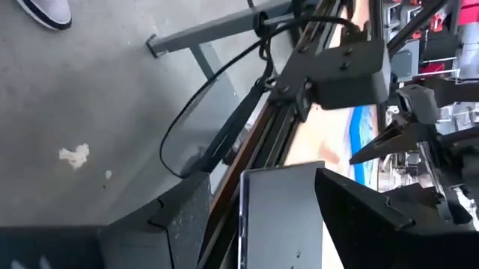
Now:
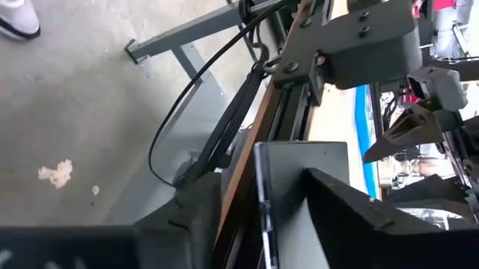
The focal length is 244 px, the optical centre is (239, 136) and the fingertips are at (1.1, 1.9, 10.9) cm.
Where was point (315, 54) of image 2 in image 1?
[304, 80]
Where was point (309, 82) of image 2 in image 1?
[296, 103]
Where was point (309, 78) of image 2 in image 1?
[296, 100]
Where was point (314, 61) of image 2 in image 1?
[303, 86]
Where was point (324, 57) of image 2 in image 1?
[311, 83]
